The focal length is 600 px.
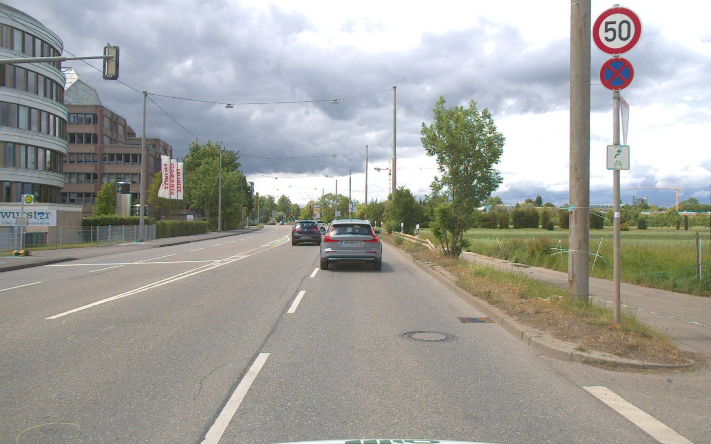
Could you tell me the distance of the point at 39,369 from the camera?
609cm

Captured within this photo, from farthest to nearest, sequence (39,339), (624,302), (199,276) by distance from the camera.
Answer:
(199,276) → (624,302) → (39,339)

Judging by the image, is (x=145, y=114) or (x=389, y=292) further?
(x=145, y=114)

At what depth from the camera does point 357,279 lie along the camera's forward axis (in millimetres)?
15584

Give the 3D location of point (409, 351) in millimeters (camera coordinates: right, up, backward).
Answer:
(572, -1509, -7107)

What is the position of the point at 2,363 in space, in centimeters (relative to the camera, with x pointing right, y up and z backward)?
(-382, -147, -636)

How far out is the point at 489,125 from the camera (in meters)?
20.1

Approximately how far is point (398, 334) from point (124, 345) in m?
3.50

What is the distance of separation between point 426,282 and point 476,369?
336 inches

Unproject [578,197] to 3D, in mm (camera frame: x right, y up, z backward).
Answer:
(3276, 307, -9012)

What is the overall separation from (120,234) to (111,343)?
33.6m

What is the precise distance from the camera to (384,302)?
11254mm

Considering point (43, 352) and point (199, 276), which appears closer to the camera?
point (43, 352)

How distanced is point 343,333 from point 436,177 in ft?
43.7

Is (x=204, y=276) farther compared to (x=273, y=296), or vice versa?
(x=204, y=276)

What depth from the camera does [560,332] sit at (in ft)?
24.7

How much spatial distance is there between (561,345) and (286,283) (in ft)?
27.9

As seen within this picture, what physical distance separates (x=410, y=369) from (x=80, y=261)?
22263 mm

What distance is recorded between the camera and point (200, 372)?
6.06 meters

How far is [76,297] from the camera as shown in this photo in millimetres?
12254

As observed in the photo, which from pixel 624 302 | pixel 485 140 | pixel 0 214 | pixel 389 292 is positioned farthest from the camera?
pixel 0 214

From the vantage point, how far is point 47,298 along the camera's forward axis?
12318 mm

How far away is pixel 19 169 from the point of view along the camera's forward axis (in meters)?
56.4
